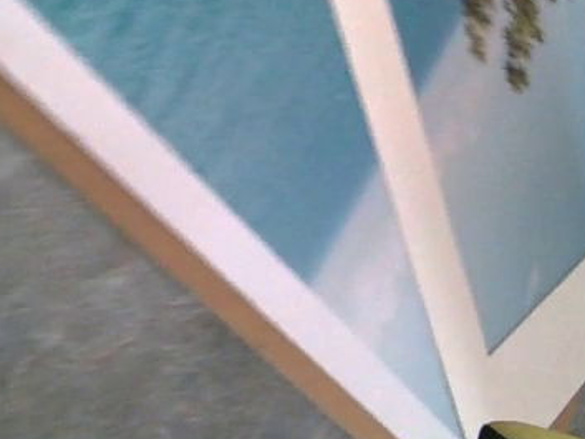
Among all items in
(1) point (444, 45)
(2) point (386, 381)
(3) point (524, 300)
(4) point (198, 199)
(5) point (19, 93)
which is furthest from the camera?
(3) point (524, 300)

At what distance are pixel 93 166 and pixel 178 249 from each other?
0.032 m

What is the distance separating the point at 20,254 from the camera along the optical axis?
0.142 m

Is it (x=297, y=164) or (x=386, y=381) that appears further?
(x=386, y=381)

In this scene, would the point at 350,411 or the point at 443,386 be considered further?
the point at 443,386

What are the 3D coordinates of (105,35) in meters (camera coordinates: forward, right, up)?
(0.154, -0.045, 0.045)

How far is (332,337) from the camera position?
8.20 inches

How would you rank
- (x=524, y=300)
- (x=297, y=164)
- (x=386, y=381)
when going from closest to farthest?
1. (x=297, y=164)
2. (x=386, y=381)
3. (x=524, y=300)

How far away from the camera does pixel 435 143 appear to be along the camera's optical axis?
24.3 centimetres

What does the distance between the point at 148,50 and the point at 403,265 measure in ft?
0.383

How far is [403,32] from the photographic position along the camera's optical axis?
23.1 cm

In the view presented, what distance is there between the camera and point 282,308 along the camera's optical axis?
7.64 inches

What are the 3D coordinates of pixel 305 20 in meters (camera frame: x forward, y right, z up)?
(0.200, 0.004, 0.060)

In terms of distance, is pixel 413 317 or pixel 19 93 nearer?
pixel 19 93

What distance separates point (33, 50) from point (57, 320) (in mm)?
63

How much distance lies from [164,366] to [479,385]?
0.143 metres

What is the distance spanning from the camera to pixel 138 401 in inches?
6.43

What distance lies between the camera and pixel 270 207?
19.1 cm

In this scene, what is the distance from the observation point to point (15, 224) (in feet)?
0.464

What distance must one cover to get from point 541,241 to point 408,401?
103 mm

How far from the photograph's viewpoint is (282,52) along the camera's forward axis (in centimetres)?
19.3

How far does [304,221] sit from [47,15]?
0.094 metres

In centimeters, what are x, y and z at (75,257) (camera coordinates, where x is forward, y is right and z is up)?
(15.1, -5.2, -0.9)
